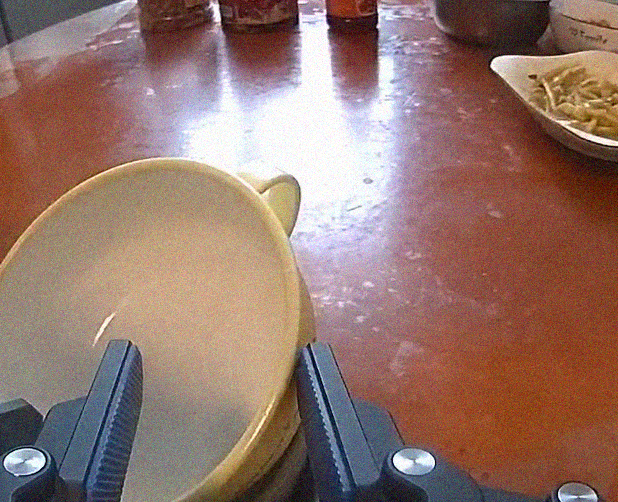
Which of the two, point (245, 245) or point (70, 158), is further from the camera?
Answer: point (70, 158)
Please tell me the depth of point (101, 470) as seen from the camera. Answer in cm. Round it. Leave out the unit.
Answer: 8
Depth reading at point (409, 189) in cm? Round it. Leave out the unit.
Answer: 35
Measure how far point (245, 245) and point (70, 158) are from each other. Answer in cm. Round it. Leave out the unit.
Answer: 30
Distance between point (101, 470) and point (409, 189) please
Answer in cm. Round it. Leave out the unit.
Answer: 29
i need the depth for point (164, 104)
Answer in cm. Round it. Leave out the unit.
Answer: 47
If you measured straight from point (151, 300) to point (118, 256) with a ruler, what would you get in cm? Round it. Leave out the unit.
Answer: 2
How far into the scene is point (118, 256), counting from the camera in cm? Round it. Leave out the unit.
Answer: 18
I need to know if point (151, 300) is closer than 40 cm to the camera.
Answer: Yes
